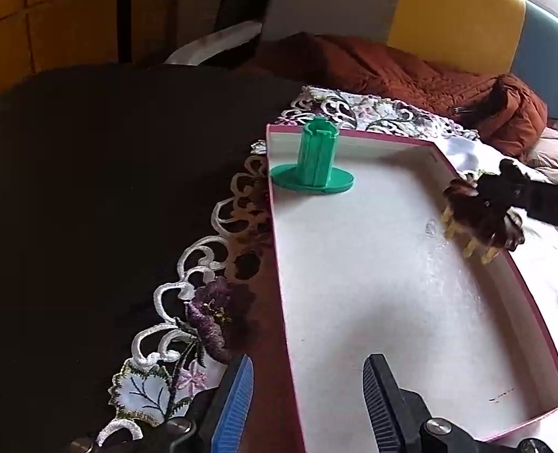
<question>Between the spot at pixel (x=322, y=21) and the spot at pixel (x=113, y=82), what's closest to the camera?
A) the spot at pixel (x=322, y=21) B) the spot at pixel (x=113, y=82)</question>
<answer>B</answer>
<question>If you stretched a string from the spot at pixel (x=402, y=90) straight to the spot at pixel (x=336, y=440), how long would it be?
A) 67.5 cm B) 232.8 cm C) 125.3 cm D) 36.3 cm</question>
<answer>A</answer>
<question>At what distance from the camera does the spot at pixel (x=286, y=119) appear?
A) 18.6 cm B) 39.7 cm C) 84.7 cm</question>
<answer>B</answer>
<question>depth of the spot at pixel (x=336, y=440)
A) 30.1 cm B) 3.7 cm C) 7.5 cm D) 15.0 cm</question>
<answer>D</answer>
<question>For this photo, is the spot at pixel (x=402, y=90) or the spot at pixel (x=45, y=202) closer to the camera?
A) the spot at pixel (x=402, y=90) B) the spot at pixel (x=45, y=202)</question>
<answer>B</answer>
